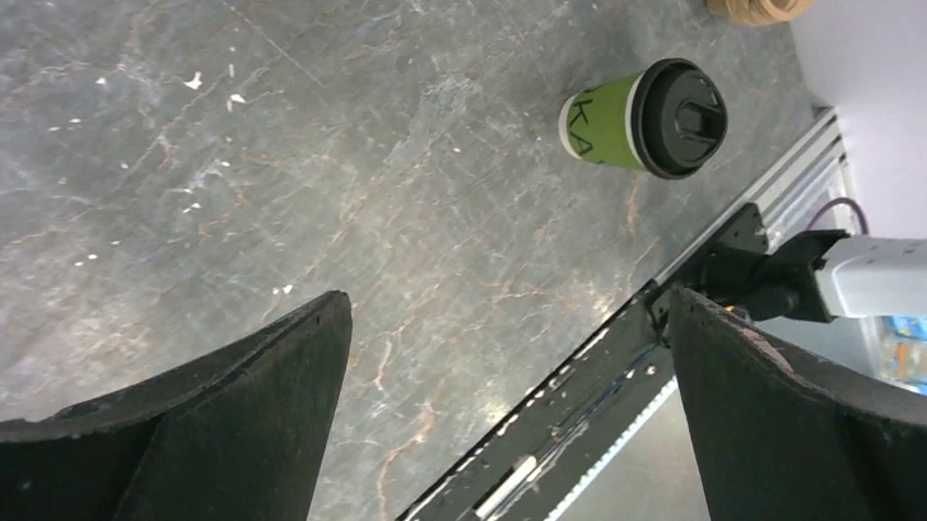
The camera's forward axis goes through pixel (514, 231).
x, y, z in millimeters of the lid relative to the camera (x right, y down, z forward)? (122, -85, 398)
Determine the vector, in millimeters, from the camera's origin to the green cup, with components along x right, y down, z forward. (92, -77, 396)
